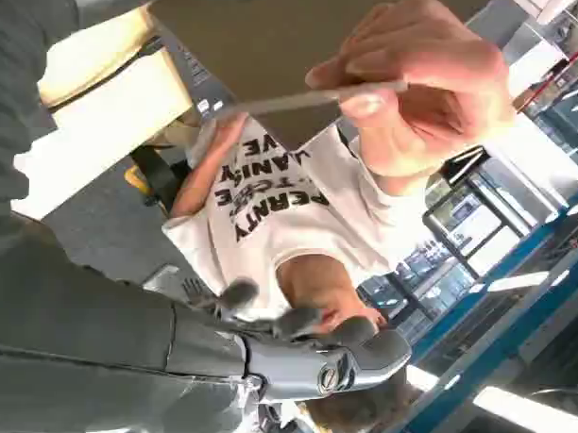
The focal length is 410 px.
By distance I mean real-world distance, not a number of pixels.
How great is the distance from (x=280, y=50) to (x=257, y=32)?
3.5 cm

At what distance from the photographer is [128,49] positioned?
47.6cm

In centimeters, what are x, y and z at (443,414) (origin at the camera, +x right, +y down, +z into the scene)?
(124.3, 159.8, 320.6)

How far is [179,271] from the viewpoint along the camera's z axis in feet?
11.787

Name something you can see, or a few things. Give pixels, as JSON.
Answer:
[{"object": "card", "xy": [311, 97]}]

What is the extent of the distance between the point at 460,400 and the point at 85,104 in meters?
3.564

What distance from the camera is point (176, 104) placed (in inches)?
24.09

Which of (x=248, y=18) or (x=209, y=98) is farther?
(x=209, y=98)

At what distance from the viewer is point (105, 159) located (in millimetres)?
600

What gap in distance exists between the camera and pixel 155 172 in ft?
2.746

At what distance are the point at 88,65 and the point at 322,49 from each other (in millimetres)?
268

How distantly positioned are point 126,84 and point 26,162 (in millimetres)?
152

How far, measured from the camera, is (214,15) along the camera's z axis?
40.8 centimetres

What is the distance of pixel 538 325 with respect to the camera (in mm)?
3343

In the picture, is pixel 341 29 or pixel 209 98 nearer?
pixel 341 29

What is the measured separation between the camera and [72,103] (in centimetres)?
48.1

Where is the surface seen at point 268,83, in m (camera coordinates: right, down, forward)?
(-0.017, -0.116, 0.359)
